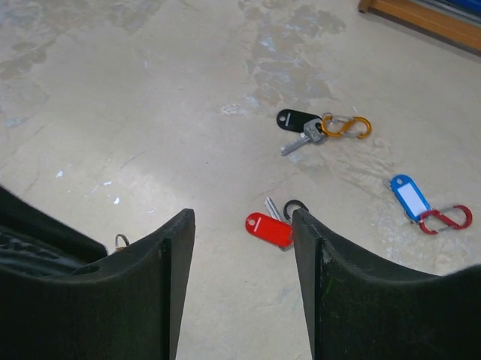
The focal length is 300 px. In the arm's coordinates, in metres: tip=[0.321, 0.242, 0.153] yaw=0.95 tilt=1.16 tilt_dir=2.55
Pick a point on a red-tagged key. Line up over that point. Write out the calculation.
Red-tagged key: at (268, 229)
Where the gripper would land: (254, 238)
Error right in the picture ≈ 0.014 m
Error up in the picture ≈ 0.008 m
Picture right, in the arm's axes = (cos(yaw), sin(yaw)) = (cos(0.95), sin(0.95)) = (0.582, 0.813)
Picture up, in the arm's axes = (-sin(yaw), cos(yaw)) = (-0.813, 0.582)
Move = error right · picture right + error up · picture up = 0.014 · (0.582, 0.813) + 0.008 · (-0.813, 0.582) = (0.002, 0.016) m
New position = tip + move = (0.321, 0.242) + (0.002, 0.016) = (0.323, 0.258) m
Length of the move = √(0.002² + 0.016²) = 0.016 m
Lined up already (within 0.02 m)? 0.016 < 0.02, so yes
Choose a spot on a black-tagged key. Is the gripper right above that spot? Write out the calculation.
Black-tagged key: at (303, 135)
Where the gripper would land: (254, 238)
Error right in the picture ≈ 0.051 m
Error up in the picture ≈ 0.102 m
Picture right, in the arm's axes = (cos(yaw), sin(yaw)) = (cos(0.95), sin(0.95)) = (0.582, 0.813)
Picture up, in the arm's axes = (-sin(yaw), cos(yaw)) = (-0.813, 0.582)
Move = error right · picture right + error up · picture up = 0.051 · (0.582, 0.813) + 0.102 · (-0.813, 0.582) = (-0.053, 0.101) m
New position = tip + move = (0.321, 0.242) + (-0.053, 0.101) = (0.268, 0.343) m
Length of the move = √((-0.053)² + 0.101²) = 0.114 m
Lined up (within 0.02 m)? 0.114 ≥ 0.02, so no
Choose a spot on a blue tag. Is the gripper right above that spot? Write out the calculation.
Blue tag: at (410, 197)
Where the gripper would land: (254, 238)
Error right in the picture ≈ 0.149 m
Error up in the picture ≈ 0.035 m
Picture right, in the arm's axes = (cos(yaw), sin(yaw)) = (cos(0.95), sin(0.95)) = (0.582, 0.813)
Picture up, in the arm's axes = (-sin(yaw), cos(yaw)) = (-0.813, 0.582)
Move = error right · picture right + error up · picture up = 0.149 · (0.582, 0.813) + 0.035 · (-0.813, 0.582) = (0.058, 0.142) m
New position = tip + move = (0.321, 0.242) + (0.058, 0.142) = (0.379, 0.384) m
Length of the move = √(0.058² + 0.142²) = 0.153 m
Lined up (within 0.02 m)? 0.153 ≥ 0.02, so no
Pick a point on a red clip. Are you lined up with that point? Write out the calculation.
Red clip: at (445, 218)
Where the gripper would land: (254, 238)
Error right in the picture ≈ 0.177 m
Error up in the picture ≈ 0.015 m
Picture right, in the arm's axes = (cos(yaw), sin(yaw)) = (cos(0.95), sin(0.95)) = (0.582, 0.813)
Picture up, in the arm's axes = (-sin(yaw), cos(yaw)) = (-0.813, 0.582)
Move = error right · picture right + error up · picture up = 0.177 · (0.582, 0.813) + 0.015 · (-0.813, 0.582) = (0.091, 0.153) m
New position = tip + move = (0.321, 0.242) + (0.091, 0.153) = (0.412, 0.395) m
Length of the move = √(0.091² + 0.153²) = 0.178 m
Lined up (within 0.02 m)? 0.178 ≥ 0.02, so no
